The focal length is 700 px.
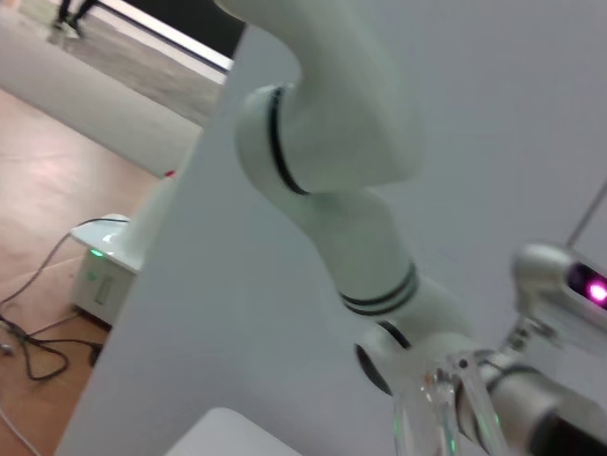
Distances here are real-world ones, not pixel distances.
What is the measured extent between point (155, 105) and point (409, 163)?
4538mm

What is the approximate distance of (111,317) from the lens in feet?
6.938

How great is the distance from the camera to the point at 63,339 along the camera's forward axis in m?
1.997

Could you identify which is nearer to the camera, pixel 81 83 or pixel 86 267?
pixel 86 267

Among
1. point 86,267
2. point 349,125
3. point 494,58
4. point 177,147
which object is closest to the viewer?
point 349,125

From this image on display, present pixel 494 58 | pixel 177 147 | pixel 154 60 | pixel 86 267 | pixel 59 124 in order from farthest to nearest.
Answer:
1. pixel 154 60
2. pixel 177 147
3. pixel 59 124
4. pixel 86 267
5. pixel 494 58

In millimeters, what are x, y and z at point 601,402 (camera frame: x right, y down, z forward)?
(287, 168, 688)

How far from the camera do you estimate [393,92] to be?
39.4 centimetres

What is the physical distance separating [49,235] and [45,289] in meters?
0.376

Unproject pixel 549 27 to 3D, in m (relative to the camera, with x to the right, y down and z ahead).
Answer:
(0.230, -0.188, 0.667)

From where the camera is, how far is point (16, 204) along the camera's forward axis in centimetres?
258.0

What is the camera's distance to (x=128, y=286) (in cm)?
208.1

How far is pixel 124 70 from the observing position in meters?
5.219

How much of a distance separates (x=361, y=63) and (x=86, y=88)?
13.783 feet

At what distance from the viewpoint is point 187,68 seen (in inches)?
246.46

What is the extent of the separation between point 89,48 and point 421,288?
520.6cm

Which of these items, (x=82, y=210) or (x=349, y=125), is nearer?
(x=349, y=125)

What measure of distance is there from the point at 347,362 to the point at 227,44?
5433 millimetres

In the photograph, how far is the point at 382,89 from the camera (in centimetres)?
39.1

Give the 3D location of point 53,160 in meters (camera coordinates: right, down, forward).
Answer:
(-1.110, -0.301, 3.103)

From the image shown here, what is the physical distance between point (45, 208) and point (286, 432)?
211.8 centimetres

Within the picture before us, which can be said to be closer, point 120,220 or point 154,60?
point 120,220

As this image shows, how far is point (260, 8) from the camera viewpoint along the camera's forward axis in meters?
0.380
